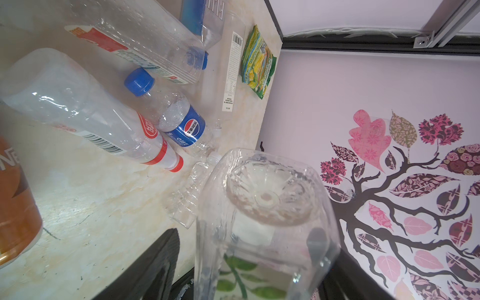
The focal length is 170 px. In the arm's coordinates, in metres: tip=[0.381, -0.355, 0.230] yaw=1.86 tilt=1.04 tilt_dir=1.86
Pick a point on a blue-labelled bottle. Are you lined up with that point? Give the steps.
Blue-labelled bottle: pixel (164, 106)
Spot straight below the gripper: (77, 144)
Offset right in the image ≈ 0.089 m
Offset up in the image ≈ 0.026 m
Image right, in the arm's axes = (cos(yaw), sin(yaw)) = (cos(1.86), sin(1.86)) = (-0.285, 0.958)
Image up, in the arm's axes = (-sin(yaw), cos(yaw)) = (-0.958, -0.285)
Move = offset right · image right + offset up · image up = 0.089 · (-0.285, 0.958) + 0.026 · (-0.958, -0.285) = (-0.050, 0.078) m
Goal = tip + move = (0.381, -0.355) + (-0.050, 0.078) = (0.331, -0.277) m
Length of the move = √((-0.050)² + 0.078²) = 0.093 m
Lined up (within 0.02 m)? 0.093 ≥ 0.02, so no
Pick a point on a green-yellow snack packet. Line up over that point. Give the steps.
Green-yellow snack packet: pixel (259, 61)
Spot straight below the gripper: (77, 144)
Offset right in the image ≈ 0.391 m
Offset up in the image ≈ 0.067 m
Image right, in the arm's axes = (cos(yaw), sin(yaw)) = (cos(1.86), sin(1.86)) = (-0.285, 0.958)
Image up, in the arm's axes = (-sin(yaw), cos(yaw)) = (-0.958, -0.285)
Move = offset right · image right + offset up · image up = 0.391 · (-0.285, 0.958) + 0.067 · (-0.958, -0.285) = (-0.176, 0.355) m
Goal = tip + move = (0.381, -0.355) + (-0.176, 0.355) = (0.205, 0.000) m
Length of the move = √((-0.176)² + 0.355²) = 0.396 m
Lined up before the move (within 0.02 m)? 0.396 ≥ 0.02, so no
